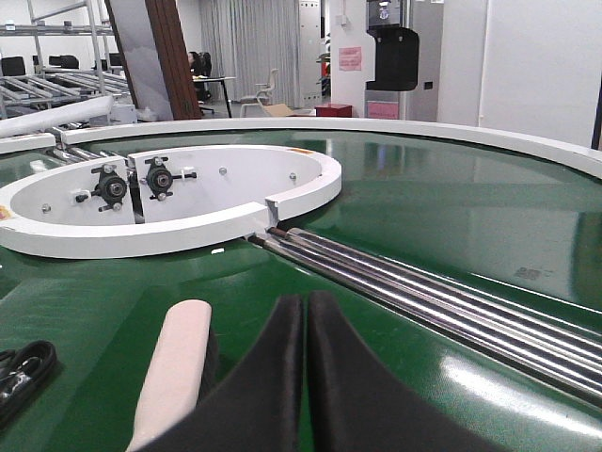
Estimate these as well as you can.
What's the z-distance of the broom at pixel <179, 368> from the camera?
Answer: ~0.316 meters.
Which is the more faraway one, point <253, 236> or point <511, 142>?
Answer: Point <511, 142>.
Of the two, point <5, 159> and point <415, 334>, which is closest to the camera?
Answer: Point <415, 334>.
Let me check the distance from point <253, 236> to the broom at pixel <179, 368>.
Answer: ~0.382 meters.
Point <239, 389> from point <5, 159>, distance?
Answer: ~1.477 meters.
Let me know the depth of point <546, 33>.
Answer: ~2.973 meters.
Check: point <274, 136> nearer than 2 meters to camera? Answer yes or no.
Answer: Yes.
